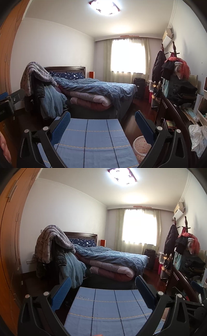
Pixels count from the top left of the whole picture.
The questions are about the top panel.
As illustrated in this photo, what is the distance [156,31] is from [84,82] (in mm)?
3166

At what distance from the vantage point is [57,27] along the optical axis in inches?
66.92

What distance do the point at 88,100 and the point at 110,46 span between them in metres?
3.208

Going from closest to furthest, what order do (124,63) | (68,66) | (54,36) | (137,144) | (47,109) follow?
1. (137,144)
2. (47,109)
3. (54,36)
4. (68,66)
5. (124,63)

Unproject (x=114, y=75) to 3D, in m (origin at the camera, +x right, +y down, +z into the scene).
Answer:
(0.506, -0.577, 3.426)

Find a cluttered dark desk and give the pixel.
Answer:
(178, 113)

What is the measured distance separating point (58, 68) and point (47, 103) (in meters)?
1.875

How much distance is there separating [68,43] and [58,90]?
210.1 centimetres

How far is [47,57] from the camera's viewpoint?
178.3 centimetres

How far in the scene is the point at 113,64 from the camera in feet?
10.988

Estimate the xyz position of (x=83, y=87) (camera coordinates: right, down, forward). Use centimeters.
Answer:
(-22.8, -2.2, 95.0)

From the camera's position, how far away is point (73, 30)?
2.298 metres

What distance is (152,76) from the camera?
1529mm

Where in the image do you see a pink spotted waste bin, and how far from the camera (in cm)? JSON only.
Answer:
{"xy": [141, 146], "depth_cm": 52.9}

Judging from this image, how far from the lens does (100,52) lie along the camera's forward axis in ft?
11.639

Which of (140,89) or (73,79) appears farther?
(140,89)

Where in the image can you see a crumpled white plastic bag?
(196,137)

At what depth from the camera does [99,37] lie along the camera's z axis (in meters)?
3.344

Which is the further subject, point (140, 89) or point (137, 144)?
point (140, 89)

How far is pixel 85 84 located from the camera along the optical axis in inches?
81.66
